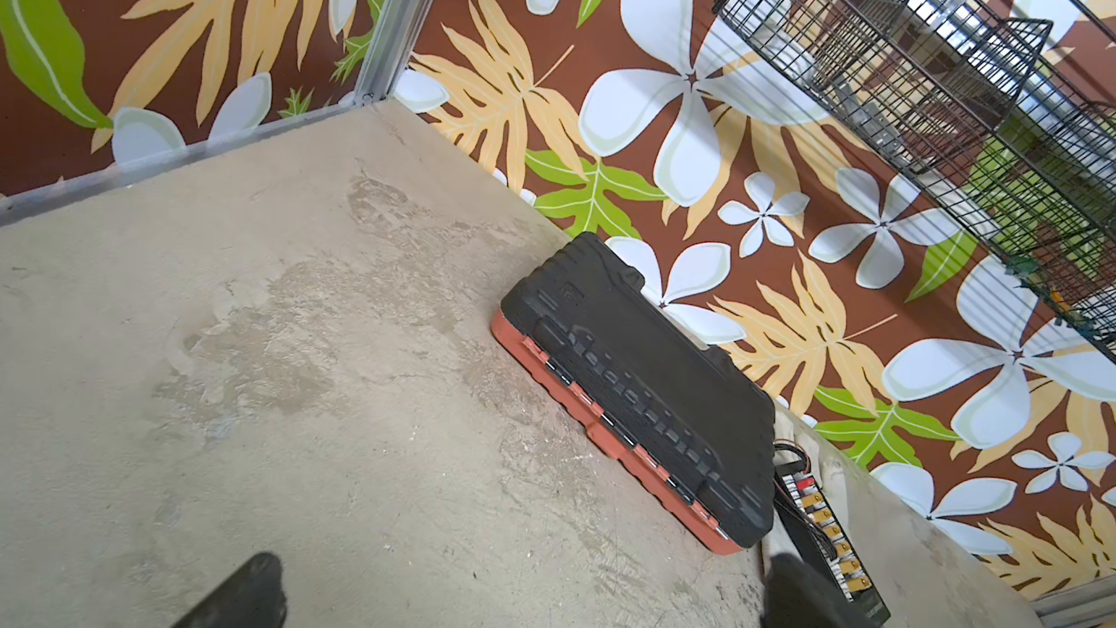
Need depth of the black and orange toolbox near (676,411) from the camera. Depth: 0.394 m.
